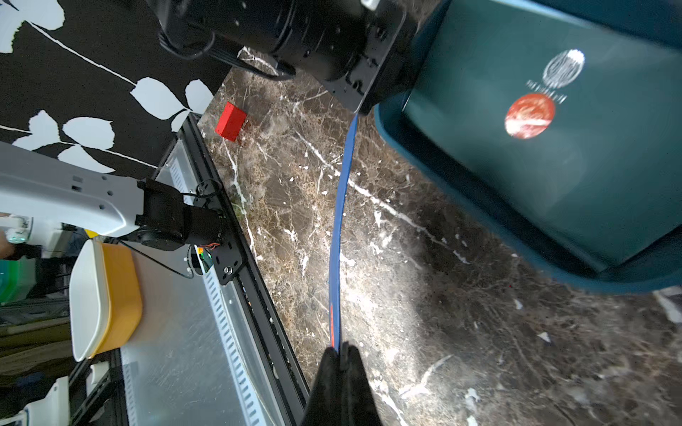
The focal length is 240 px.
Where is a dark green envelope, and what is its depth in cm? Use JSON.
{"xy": [554, 147], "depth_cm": 17.7}
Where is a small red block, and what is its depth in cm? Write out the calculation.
Position in the image: (230, 120)
Edge pixels: (223, 137), (238, 108)
Apparent span = sqrt((238 - 223)^2 + (137 - 108)^2) = 33 px
Actual span: about 5.9 cm
Distance = focal length * actual span / apparent span = 240 * 5.9 / 33 = 42.9 cm
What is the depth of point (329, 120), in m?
0.354
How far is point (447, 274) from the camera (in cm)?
24.6
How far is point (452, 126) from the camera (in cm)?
22.4
